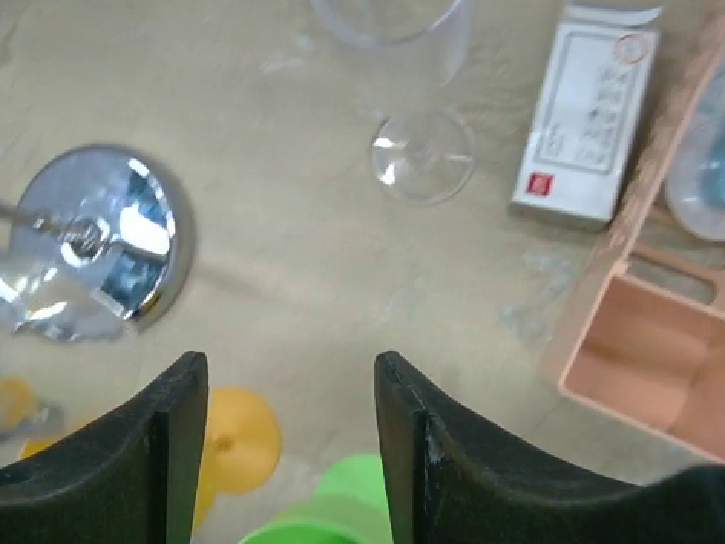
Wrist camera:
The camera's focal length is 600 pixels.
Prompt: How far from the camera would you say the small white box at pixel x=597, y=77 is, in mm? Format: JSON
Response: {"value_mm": 343}

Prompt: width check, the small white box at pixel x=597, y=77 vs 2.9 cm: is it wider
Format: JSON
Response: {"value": true}

